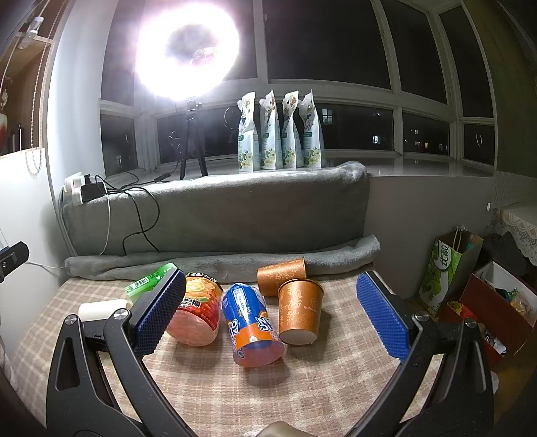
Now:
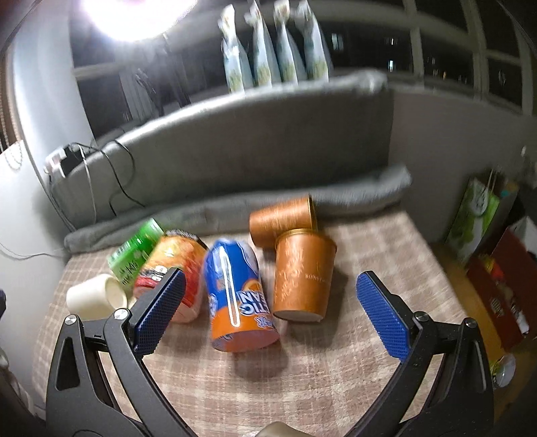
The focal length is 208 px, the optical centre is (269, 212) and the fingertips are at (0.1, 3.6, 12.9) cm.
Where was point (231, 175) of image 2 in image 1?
[241, 238]
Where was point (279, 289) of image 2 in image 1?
[284, 317]
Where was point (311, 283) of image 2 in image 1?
[308, 312]
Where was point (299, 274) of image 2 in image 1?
[299, 306]
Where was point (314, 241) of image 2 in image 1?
[309, 286]
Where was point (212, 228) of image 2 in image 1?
[221, 279]
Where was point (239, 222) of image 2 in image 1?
[245, 276]
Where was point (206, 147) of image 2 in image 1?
[224, 212]
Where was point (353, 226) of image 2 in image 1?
[334, 281]
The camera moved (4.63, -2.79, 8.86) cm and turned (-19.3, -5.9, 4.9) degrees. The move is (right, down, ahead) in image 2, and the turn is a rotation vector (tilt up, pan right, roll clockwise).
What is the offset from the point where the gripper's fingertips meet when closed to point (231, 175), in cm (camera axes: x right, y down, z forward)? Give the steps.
In image 1: (241, 238)
Lens distortion: small
With the camera's turn undone = (241, 238) rotated by (19.3, 5.9, -4.9) degrees = (262, 169)
Parallax in x = 262 − 231 = 31 px
Pixels from centre = 262 − 269 = -7 px
Depth = (focal length × move right − pixels from centre × move ahead) ÷ parallax = (208 × 4.63 − (-7) × 8.86) ÷ 31 = (963.04 − (-62.02)) ÷ 31 = 1025.06 ÷ 31 = 33.1 cm
Right of the camera ≈ -6.1 cm
Down from the camera ≈ -6.0 cm
Offset = (right, down, depth) − fingertips = (-6.1, -6.0, 33.1) − (0.1, 3.6, 12.9) = (-6.2, -9.6, 20.2) cm
Would the fingertips close on that exact spot? no
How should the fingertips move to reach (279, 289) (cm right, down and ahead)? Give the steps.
In image 1: (284, 317)
Lens distortion: too large to triangulate
Estimated depth ≈ 19.1 cm
Right of the camera ≈ 0.9 cm
Down from the camera ≈ 7.5 cm
Offset = (right, down, depth) − fingertips = (0.9, 7.5, 19.1) − (0.1, 3.6, 12.9) = (0.8, 3.9, 6.2) cm
Would the fingertips close on that exact spot? no
